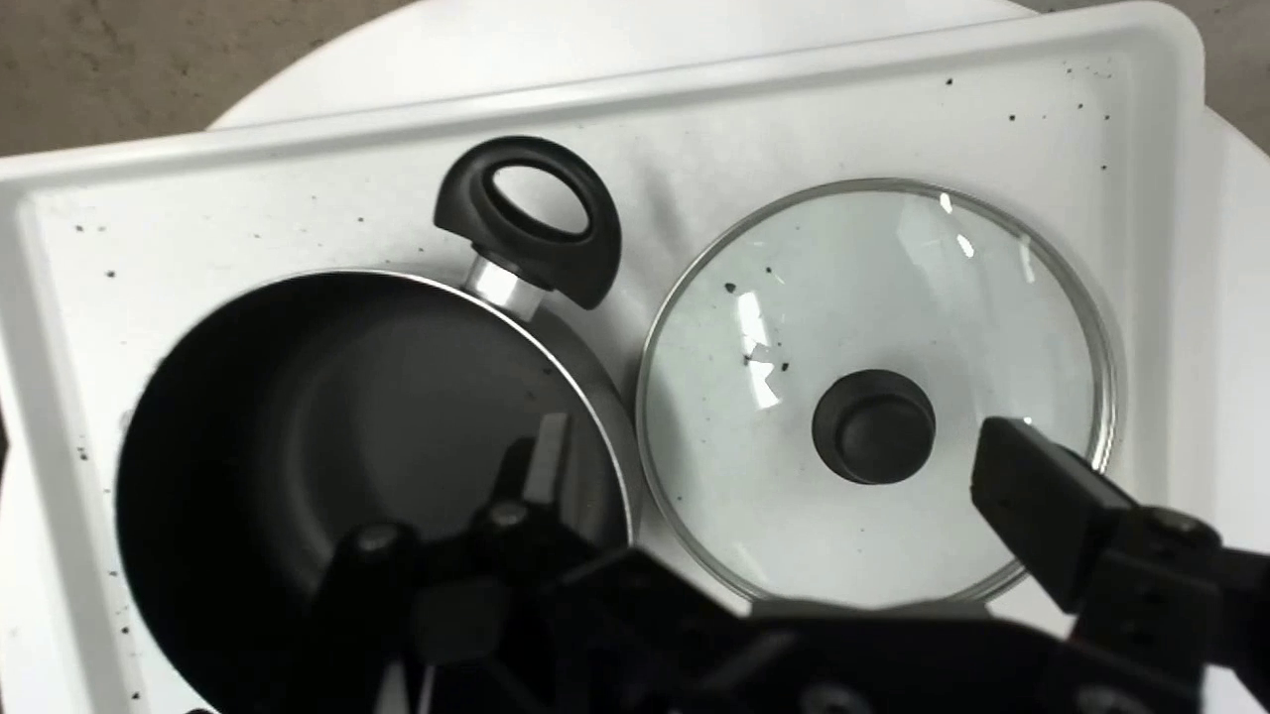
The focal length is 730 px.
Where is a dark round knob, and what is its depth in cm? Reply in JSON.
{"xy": [875, 413], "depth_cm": 35.3}
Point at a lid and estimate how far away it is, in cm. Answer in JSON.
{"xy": [879, 318], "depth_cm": 39.5}
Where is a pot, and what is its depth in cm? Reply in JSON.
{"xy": [345, 403], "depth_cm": 43.7}
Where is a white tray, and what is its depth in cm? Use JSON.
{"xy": [147, 224], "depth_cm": 42.4}
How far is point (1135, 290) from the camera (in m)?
0.378
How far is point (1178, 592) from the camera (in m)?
0.092
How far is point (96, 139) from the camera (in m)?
1.387
